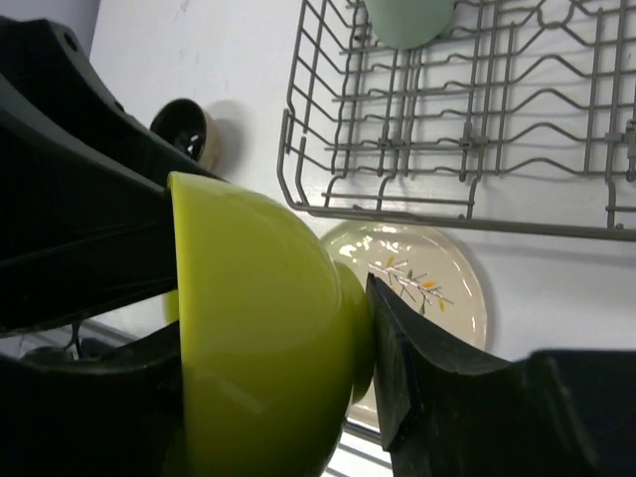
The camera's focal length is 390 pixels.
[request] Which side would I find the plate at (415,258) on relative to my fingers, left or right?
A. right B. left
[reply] A. right
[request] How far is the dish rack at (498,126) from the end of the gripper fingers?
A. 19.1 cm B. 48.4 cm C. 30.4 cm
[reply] C. 30.4 cm
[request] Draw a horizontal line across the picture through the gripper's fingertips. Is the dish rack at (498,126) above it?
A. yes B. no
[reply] A. yes
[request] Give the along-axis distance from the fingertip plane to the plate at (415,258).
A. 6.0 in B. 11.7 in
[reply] A. 6.0 in
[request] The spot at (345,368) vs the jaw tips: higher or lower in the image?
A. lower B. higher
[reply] A. lower
